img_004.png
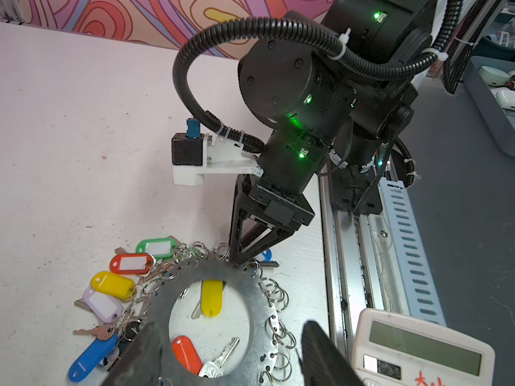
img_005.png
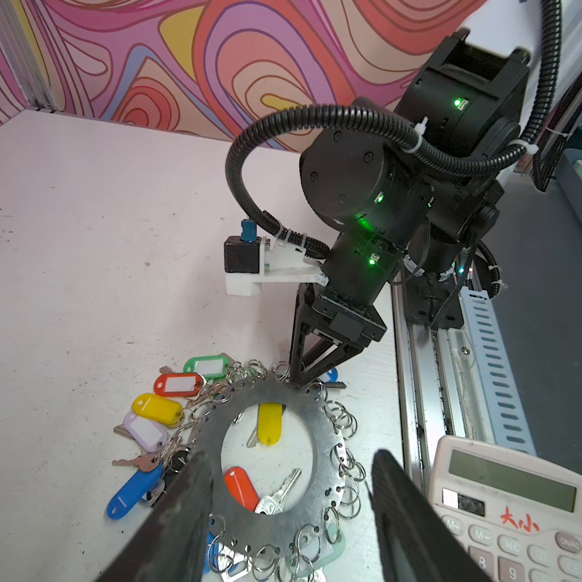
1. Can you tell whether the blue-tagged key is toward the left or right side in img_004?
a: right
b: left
b
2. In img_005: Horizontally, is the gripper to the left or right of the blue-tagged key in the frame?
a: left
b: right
b
